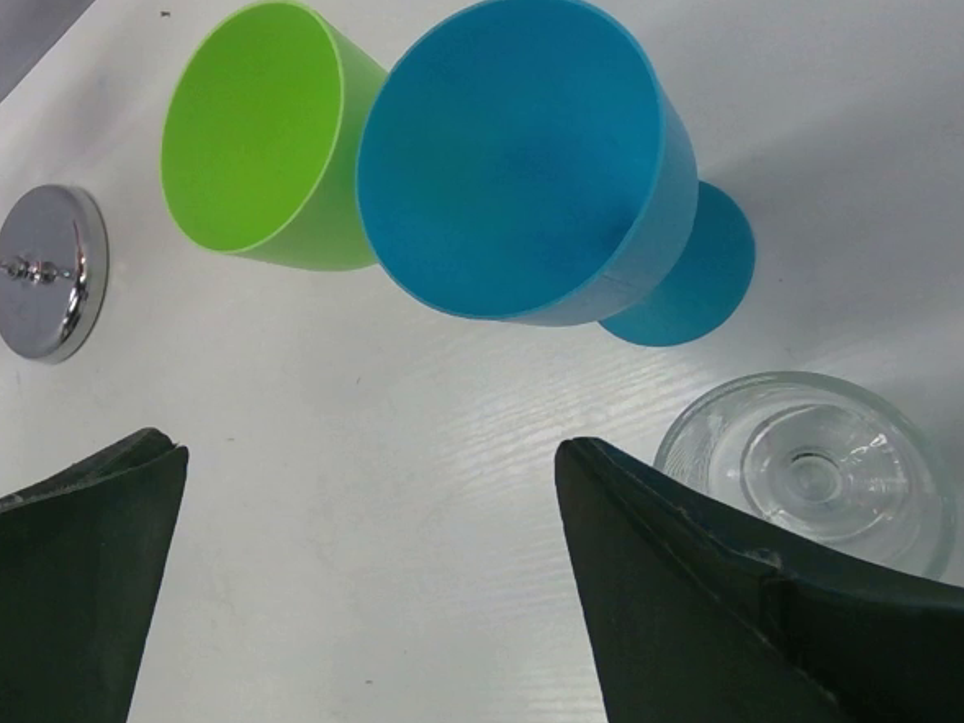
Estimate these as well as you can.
- If the wrist camera were remounted upside down, on which side of the gripper would the blue cup @ (545,220) show up in its photos, right or left?
= left
- From which side of the photo should a sideways-moving cover start so that the green cup @ (280,80) stays visible longer than the blue cup @ (545,220), right or left?
= right
- With col = int(2 * x / width), which index would the green cup @ (280,80) get, column 0 or column 1?
= column 0
